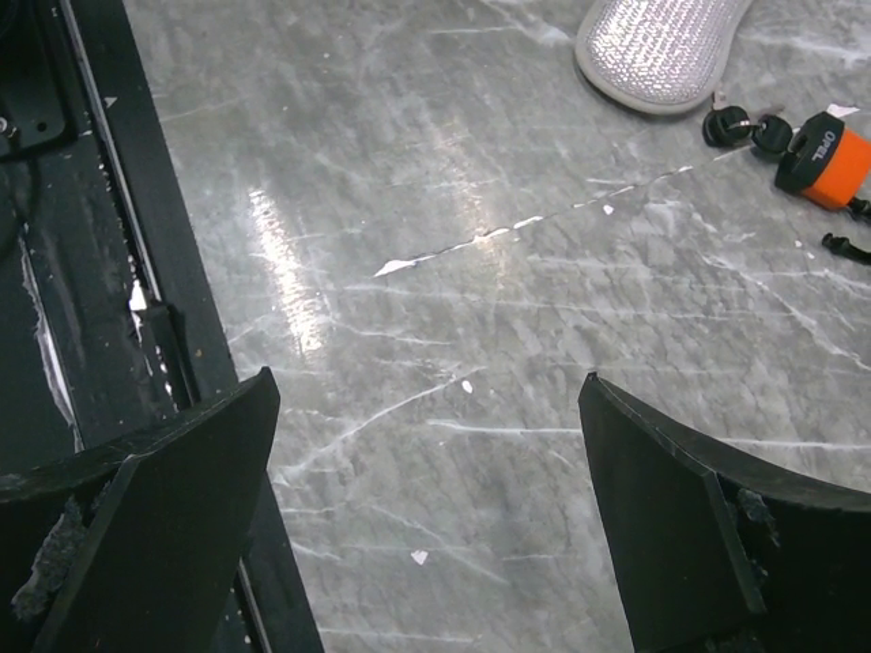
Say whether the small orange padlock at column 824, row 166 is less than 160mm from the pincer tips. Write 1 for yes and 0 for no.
0

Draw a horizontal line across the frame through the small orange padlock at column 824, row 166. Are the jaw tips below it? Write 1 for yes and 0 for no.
1

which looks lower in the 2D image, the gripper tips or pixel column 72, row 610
pixel column 72, row 610

